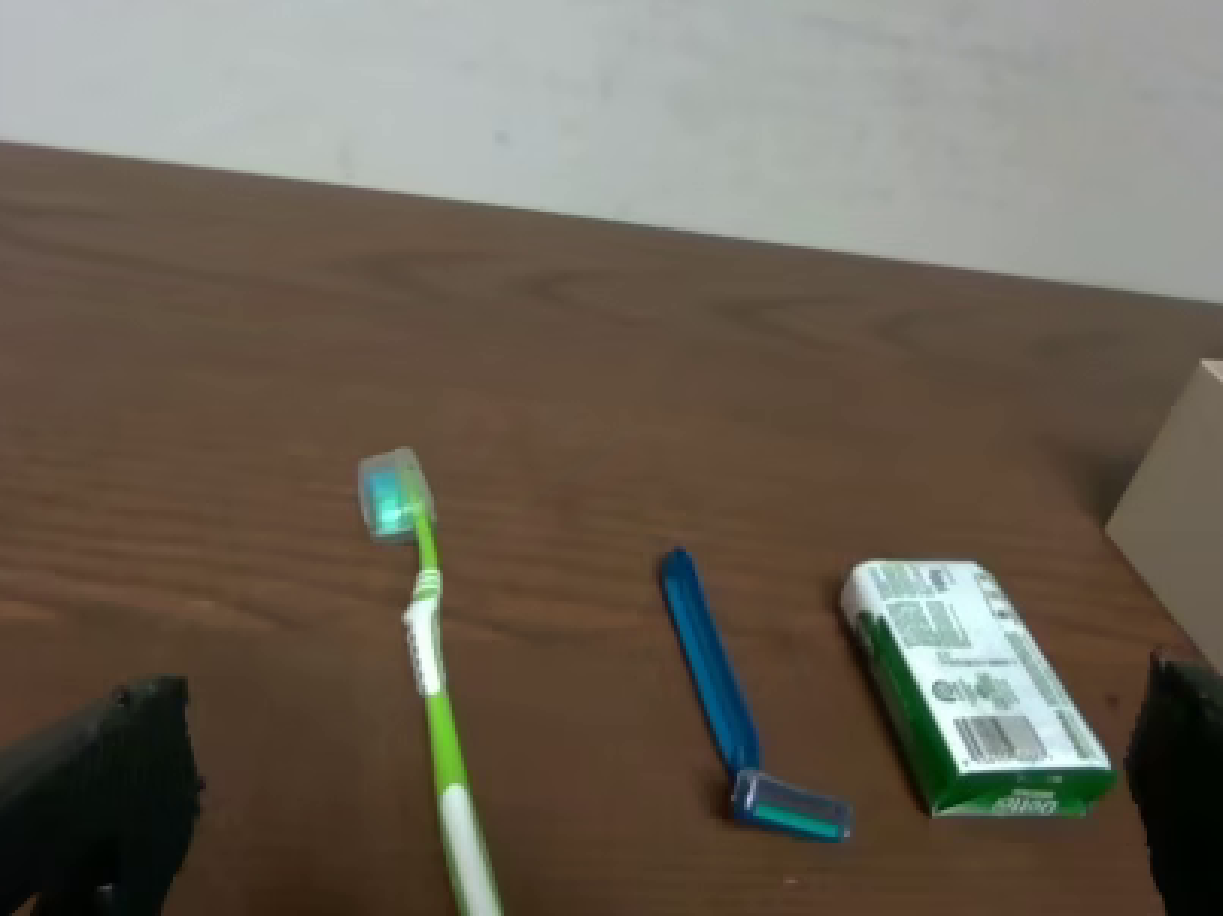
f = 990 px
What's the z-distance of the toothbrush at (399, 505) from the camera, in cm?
34.5 centimetres

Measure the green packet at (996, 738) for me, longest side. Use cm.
8.7 centimetres

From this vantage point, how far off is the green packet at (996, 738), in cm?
28.8 centimetres

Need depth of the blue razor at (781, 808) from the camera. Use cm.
27.3 centimetres

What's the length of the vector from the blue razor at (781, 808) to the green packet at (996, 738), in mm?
69 millimetres

